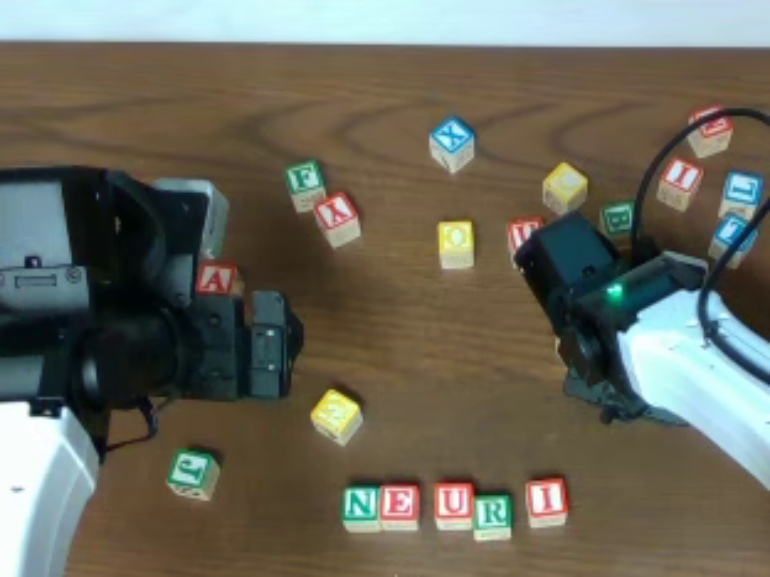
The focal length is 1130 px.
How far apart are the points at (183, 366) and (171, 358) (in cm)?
1.8
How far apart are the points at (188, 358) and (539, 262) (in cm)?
24.9
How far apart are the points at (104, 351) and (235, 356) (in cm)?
14.5
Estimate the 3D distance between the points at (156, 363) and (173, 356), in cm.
1.8
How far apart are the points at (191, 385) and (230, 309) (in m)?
0.055
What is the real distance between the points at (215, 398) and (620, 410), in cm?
32.1
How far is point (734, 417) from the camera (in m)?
0.589
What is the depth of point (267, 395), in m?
0.692
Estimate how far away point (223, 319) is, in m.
0.668
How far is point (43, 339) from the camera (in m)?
0.507
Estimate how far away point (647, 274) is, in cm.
69.4
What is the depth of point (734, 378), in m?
0.594
